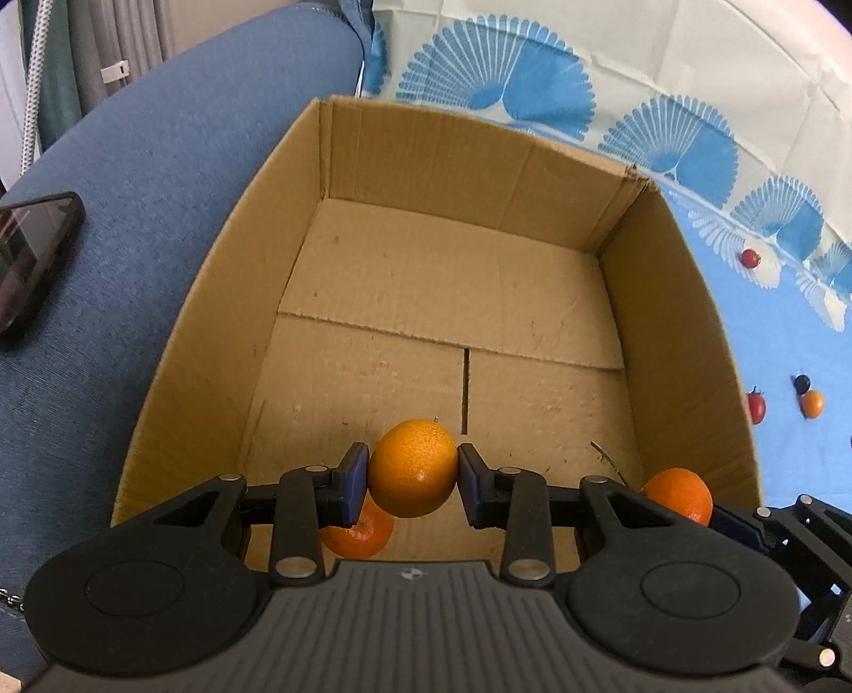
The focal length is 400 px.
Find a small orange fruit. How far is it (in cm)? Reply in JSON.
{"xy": [412, 470], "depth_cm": 12.4}
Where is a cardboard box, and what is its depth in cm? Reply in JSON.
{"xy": [486, 280], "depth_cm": 31.0}
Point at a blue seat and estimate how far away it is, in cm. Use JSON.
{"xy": [161, 162], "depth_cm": 16.6}
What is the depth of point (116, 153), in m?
0.155
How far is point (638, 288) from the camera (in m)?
0.283
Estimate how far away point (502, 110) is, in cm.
46.2
